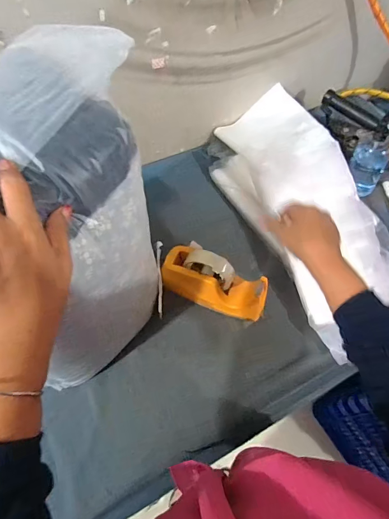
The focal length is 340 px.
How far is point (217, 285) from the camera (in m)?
0.584
